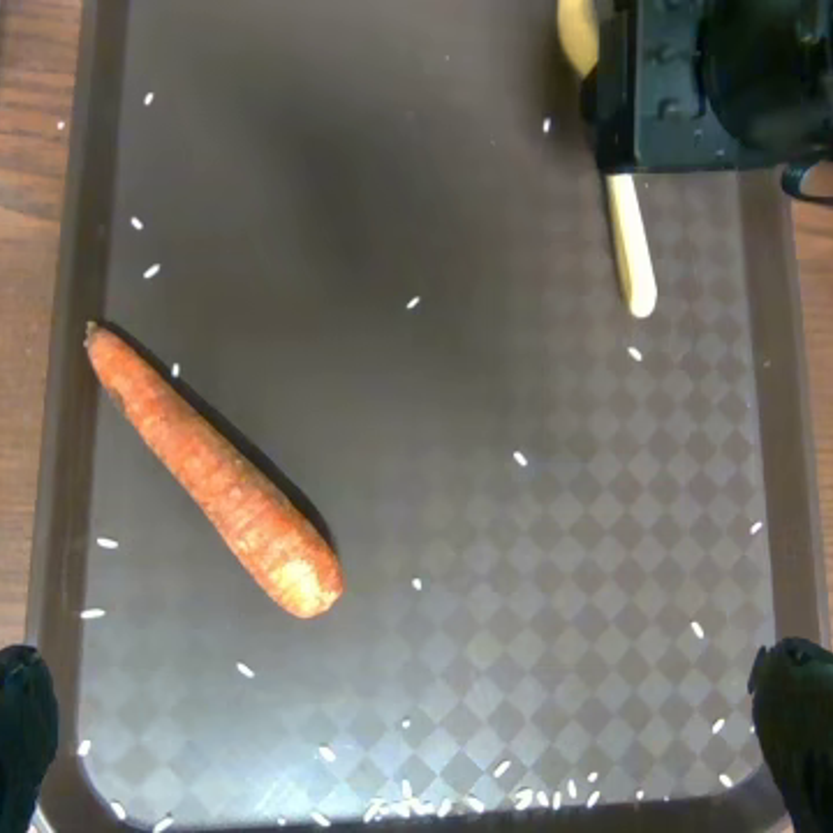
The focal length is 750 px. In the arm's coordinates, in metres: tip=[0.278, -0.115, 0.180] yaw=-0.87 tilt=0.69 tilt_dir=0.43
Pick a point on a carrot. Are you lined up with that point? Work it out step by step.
Carrot: pixel (278, 544)
Spot straight below the gripper: (290, 612)
Gap right in the picture: about -0.005 m
Gap up in the picture: about 0.022 m
Picture right, in the arm's axes = (cos(yaw), sin(yaw)) = (cos(-0.87), sin(-0.87)) = (0.645, -0.764)
Picture up, in the arm's axes = (-sin(yaw), cos(yaw)) = (0.764, 0.645)
Move = gap right * picture right + gap up * picture up = -0.005 * (0.645, -0.764) + 0.022 * (0.764, 0.645) = (0.014, 0.018) m
Goal = tip + move = (0.278, -0.115) + (0.014, 0.018) = (0.292, -0.097) m
Distance to move = sqrt(0.014^2 + 0.018^2) = 0.023 m
Lined up (within 0.02 m)? 0.023 >= 0.02, so no
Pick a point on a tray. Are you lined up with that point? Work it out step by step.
Tray: pixel (329, 142)
Spot straight below the gripper: (290, 612)
Gap right in the picture: about 0.010 m
Gap up in the picture: about 0.186 m
Picture right, in the arm's axes = (cos(yaw), sin(yaw)) = (cos(-0.87), sin(-0.87)) = (0.645, -0.764)
Picture up, in the arm's axes = (-sin(yaw), cos(yaw)) = (0.764, 0.645)
Move = gap right * picture right + gap up * picture up = 0.010 * (0.645, -0.764) + 0.186 * (0.764, 0.645) = (0.149, 0.112) m
Goal = tip + move = (0.278, -0.115) + (0.149, 0.112) = (0.427, -0.003) m
Distance to move = sqrt(0.149^2 + 0.112^2) = 0.186 m
Lined up (within 0.02 m)? 0.186 >= 0.02, so no
